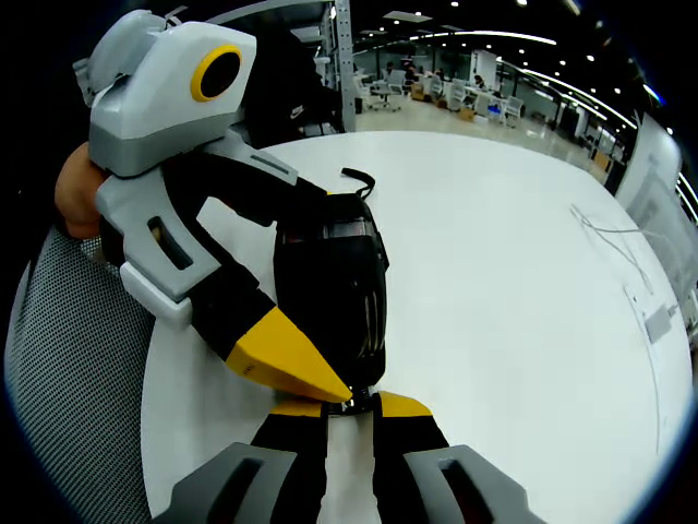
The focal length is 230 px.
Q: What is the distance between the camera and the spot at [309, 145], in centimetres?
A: around 37.3 centimetres
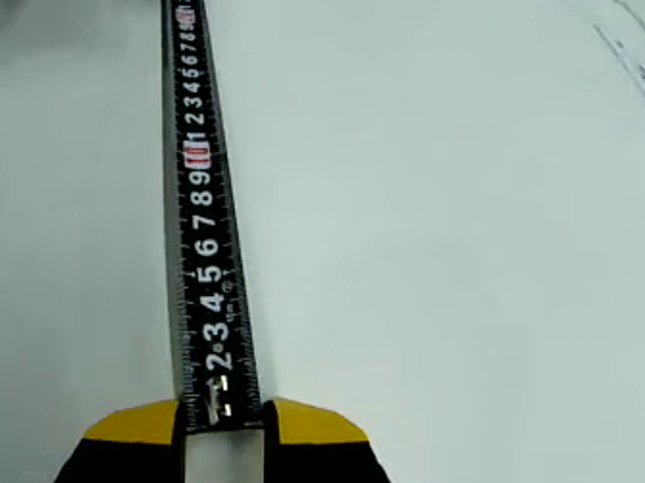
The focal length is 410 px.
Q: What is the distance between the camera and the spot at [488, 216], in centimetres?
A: around 17.8 centimetres
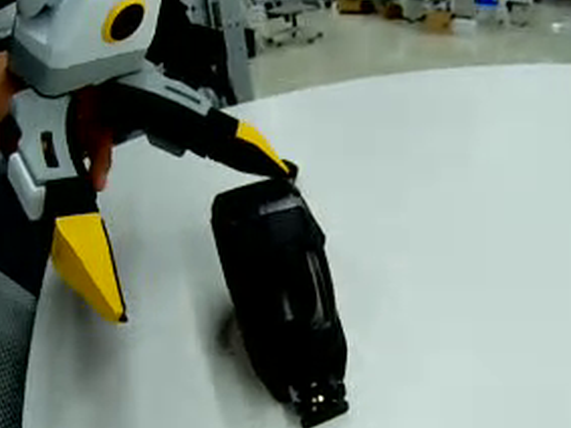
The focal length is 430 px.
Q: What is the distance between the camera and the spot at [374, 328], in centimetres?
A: around 22.2 centimetres
